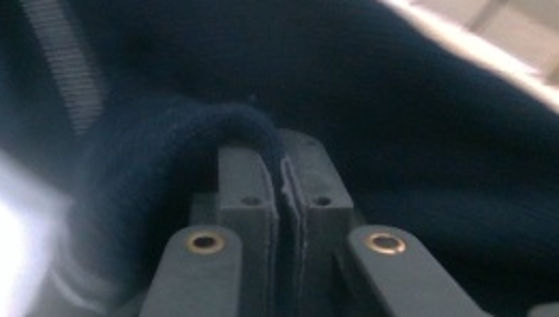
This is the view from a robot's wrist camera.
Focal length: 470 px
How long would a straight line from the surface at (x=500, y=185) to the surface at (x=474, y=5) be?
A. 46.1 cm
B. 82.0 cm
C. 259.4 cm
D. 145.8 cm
D. 145.8 cm
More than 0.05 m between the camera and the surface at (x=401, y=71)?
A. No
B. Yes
B. Yes
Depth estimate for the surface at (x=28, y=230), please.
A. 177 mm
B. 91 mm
A. 177 mm
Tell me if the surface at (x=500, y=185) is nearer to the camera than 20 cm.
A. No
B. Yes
B. Yes
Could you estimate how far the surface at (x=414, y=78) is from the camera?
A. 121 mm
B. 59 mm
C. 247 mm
A. 121 mm
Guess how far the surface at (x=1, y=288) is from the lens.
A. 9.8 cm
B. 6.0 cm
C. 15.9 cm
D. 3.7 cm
C. 15.9 cm
